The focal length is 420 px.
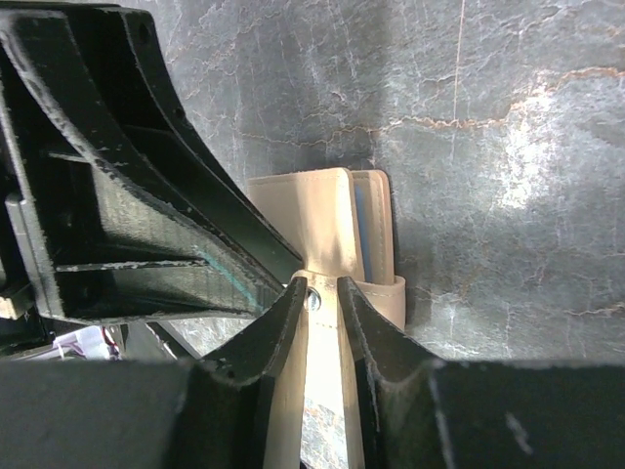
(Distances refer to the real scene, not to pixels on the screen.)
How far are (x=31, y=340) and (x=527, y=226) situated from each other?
22.99 inches

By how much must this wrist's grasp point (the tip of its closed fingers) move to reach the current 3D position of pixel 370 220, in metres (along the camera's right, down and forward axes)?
(0.018, -0.023, 0.009)

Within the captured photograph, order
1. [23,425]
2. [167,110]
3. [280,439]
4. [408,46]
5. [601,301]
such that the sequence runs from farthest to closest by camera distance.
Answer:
[167,110] → [408,46] → [601,301] → [280,439] → [23,425]

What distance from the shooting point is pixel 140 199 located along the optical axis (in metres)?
0.135

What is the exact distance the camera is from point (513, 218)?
12.1 centimetres

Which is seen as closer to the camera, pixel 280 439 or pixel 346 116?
pixel 280 439

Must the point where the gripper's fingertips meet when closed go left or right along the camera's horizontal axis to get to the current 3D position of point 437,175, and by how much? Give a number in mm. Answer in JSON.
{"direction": "right", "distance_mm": 37}

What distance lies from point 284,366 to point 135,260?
0.095 metres

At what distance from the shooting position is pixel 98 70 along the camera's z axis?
0.141m

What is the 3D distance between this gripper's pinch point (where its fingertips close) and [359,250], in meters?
0.019

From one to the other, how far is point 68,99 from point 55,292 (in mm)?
66

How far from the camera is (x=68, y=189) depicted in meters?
0.141

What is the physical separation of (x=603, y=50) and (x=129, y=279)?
0.163 meters

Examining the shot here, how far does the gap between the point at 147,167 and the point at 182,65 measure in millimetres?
146

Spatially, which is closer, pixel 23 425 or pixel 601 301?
pixel 23 425

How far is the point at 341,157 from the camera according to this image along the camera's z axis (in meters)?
0.170

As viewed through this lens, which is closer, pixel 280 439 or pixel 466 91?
pixel 280 439

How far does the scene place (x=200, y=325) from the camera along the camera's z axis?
338 millimetres

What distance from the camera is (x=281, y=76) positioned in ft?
0.614

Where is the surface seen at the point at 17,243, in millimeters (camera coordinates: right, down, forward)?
(-99, 3, 143)

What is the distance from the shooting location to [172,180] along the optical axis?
15.4cm

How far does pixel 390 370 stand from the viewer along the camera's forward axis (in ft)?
0.228

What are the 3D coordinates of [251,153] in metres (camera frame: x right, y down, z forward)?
(-0.031, -0.042, 0.220)

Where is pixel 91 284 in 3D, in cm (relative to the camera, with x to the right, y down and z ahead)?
(-8.2, 1.9, 15.8)

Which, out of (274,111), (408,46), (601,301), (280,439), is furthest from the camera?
(274,111)

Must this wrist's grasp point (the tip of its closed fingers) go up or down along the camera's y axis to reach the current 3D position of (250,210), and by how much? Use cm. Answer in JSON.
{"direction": "up", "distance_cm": 2.7}

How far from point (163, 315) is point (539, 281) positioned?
0.127 m
